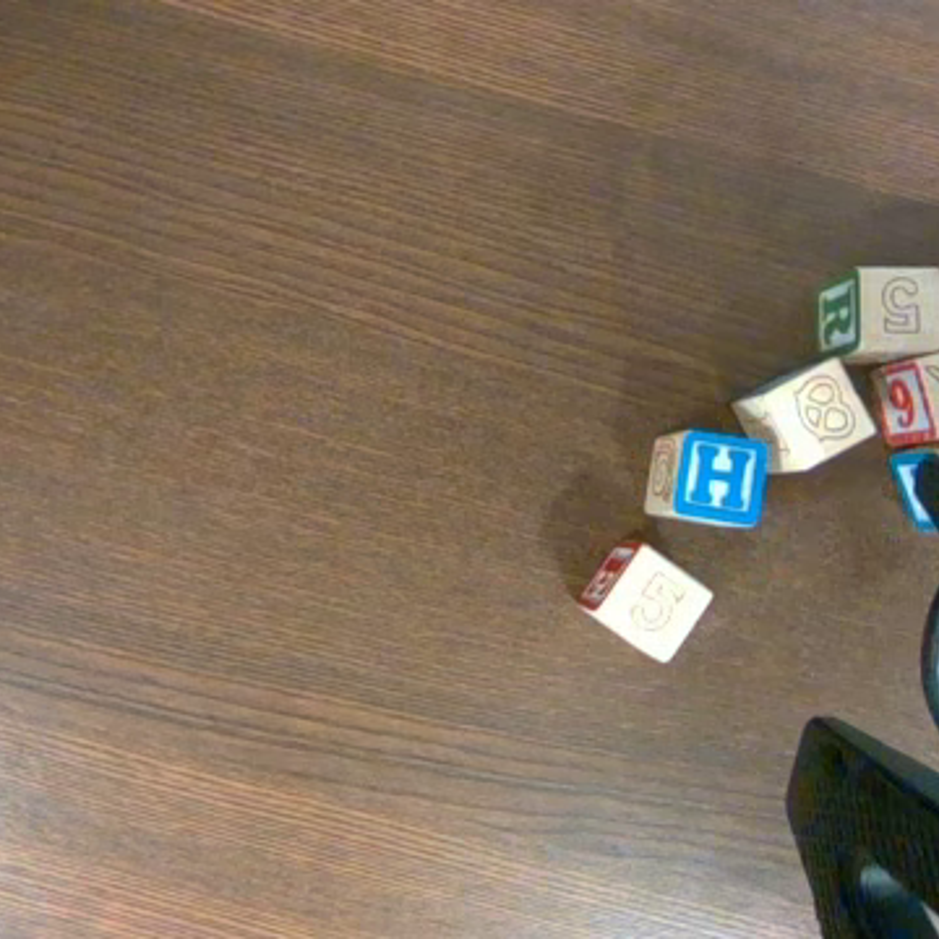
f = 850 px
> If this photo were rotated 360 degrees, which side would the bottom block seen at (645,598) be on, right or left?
right
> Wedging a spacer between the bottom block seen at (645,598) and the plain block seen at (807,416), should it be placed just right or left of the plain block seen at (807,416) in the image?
left
